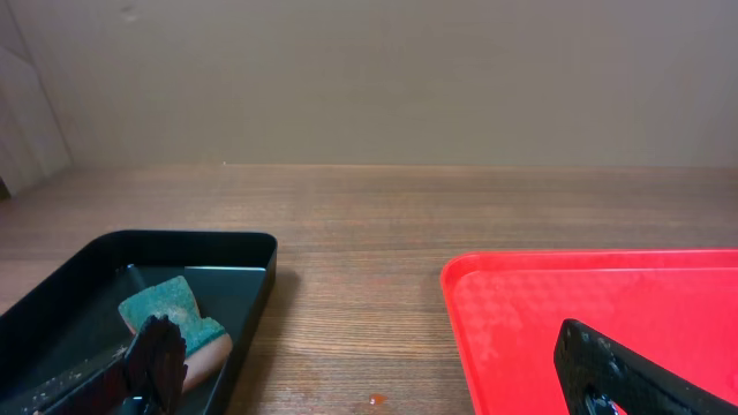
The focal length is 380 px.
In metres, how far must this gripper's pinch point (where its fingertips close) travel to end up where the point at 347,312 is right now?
0.246

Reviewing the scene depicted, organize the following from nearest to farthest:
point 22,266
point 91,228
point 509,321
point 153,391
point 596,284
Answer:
point 153,391, point 509,321, point 596,284, point 22,266, point 91,228

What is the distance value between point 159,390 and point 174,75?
1.914 feet

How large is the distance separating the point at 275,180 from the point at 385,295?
297mm

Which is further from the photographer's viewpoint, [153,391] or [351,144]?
[351,144]

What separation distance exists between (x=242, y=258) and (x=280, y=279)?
0.045m

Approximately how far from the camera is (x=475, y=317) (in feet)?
1.058

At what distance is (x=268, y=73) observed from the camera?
55.1cm

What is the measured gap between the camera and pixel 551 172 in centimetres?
58.5

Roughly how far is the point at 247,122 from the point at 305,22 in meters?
0.176

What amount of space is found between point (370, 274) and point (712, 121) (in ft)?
1.933

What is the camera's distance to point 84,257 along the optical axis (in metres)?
0.348

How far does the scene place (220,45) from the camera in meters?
0.533

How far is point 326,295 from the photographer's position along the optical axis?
352mm

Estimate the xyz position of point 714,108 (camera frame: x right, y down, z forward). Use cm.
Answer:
(51.7, -15.0, 55.6)

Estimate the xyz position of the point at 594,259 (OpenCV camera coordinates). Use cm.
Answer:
(22.9, 5.2, 37.9)

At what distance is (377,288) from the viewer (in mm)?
360

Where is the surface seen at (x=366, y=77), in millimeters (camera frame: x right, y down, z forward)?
(-5, -192, 549)

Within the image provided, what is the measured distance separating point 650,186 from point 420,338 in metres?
0.463

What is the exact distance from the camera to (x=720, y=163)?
0.598 m

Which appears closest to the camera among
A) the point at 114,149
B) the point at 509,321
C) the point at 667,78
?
the point at 509,321

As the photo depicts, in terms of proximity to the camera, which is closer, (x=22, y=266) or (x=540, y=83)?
(x=22, y=266)

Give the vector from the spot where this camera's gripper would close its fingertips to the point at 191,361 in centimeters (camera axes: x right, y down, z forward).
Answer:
(-12.2, 7.2, 16.2)

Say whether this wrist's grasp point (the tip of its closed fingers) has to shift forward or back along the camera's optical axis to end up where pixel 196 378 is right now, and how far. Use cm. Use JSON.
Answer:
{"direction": "forward", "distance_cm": 16.6}

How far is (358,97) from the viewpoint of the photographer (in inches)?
22.18

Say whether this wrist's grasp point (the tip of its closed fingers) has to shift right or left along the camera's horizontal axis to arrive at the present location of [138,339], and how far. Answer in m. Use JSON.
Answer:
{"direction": "left", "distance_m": 0.048}
